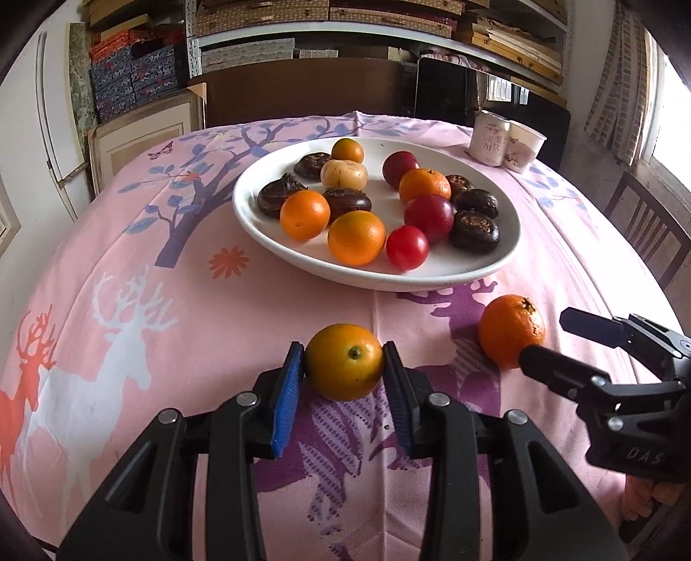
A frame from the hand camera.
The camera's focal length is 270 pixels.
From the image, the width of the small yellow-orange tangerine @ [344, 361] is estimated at 1.3 in.
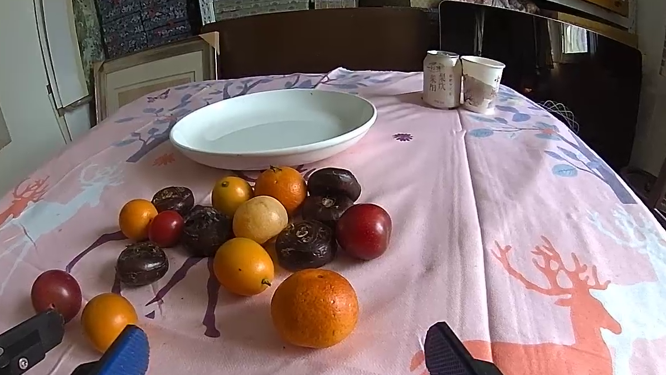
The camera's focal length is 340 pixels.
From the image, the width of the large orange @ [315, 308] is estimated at 1.8 in.
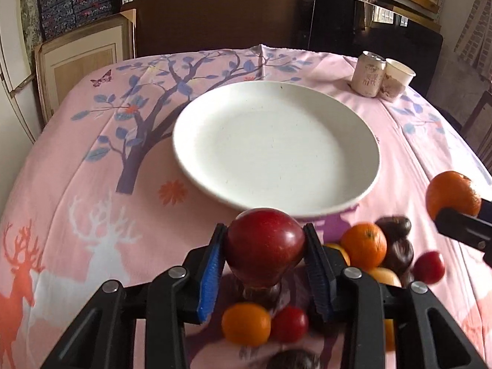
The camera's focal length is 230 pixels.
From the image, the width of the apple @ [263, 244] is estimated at 1.5 in.
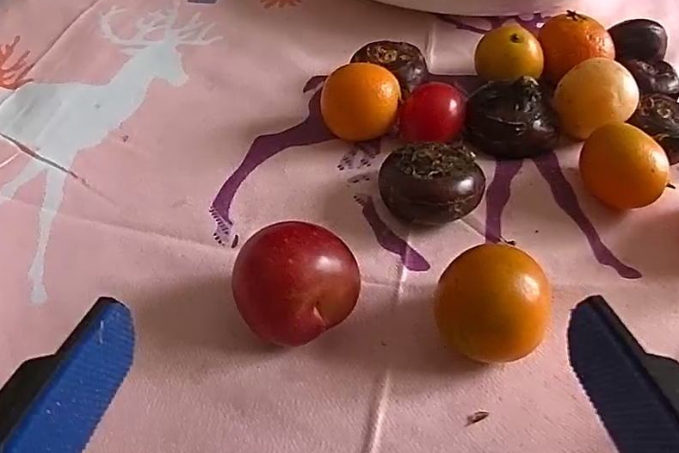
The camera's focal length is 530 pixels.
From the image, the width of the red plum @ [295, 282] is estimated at 1.6 in.
